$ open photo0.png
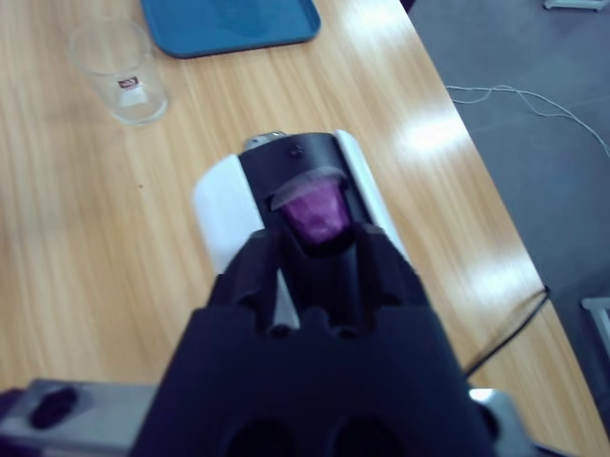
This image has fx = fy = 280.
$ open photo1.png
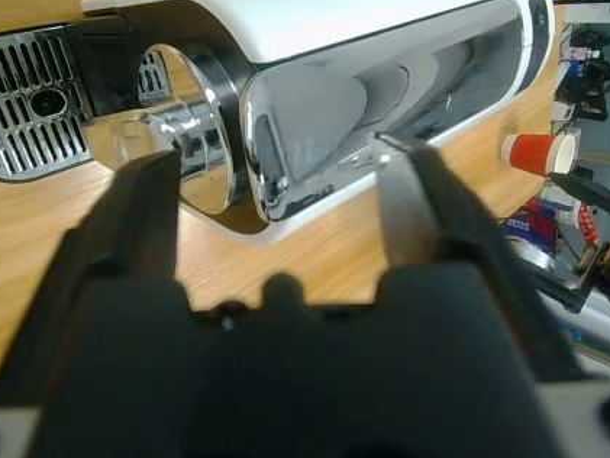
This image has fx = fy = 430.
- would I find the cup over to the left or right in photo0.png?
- left
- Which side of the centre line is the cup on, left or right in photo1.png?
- right
